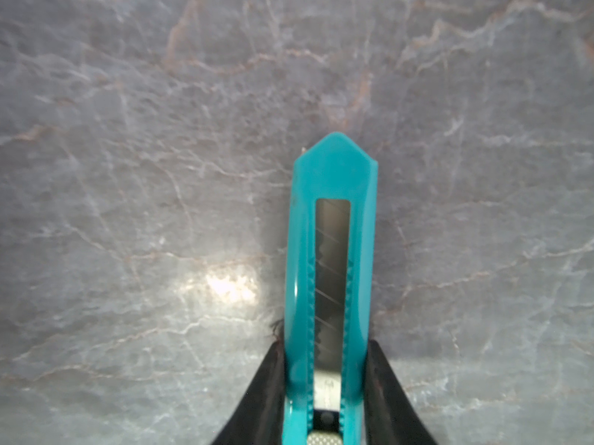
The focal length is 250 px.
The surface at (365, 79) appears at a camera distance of 2.7 inches.
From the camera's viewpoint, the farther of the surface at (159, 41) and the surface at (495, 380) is the surface at (495, 380).
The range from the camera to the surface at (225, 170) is 3.1 inches.
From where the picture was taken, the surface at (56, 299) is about 3.9 inches away.
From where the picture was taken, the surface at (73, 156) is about 3.2 inches away.
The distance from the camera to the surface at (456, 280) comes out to 3.2 inches.
